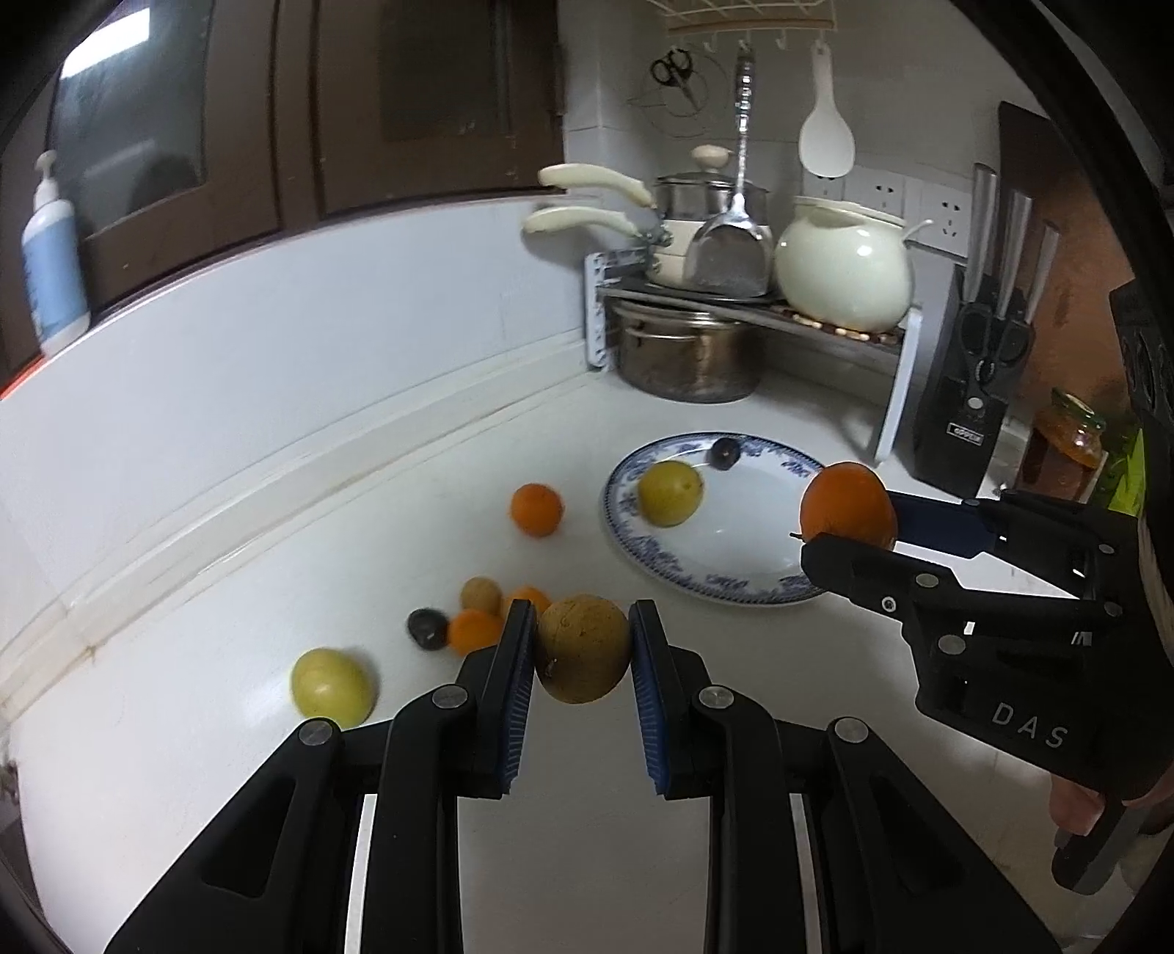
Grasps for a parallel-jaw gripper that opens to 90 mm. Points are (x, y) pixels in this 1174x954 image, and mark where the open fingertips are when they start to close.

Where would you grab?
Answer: [[506, 535], [570, 510]]

